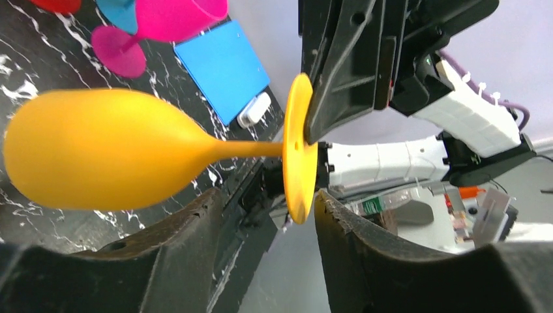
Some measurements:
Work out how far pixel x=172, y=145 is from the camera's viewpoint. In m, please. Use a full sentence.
Pixel x=172, y=145 lies at roughly 0.138 m from the camera.
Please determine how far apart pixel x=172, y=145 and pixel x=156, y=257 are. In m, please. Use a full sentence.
The real-world distance between pixel x=172, y=145 and pixel x=156, y=257 is approximately 0.078 m.
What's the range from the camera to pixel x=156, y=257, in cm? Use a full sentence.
The depth of pixel x=156, y=257 is 7.0 cm.
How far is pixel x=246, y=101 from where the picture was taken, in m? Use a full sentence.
Pixel x=246, y=101 lies at roughly 0.605 m from the camera.
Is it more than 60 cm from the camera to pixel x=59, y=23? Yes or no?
No
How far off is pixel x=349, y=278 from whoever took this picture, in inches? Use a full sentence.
Pixel x=349, y=278 appears at a camera distance of 3.3 in.
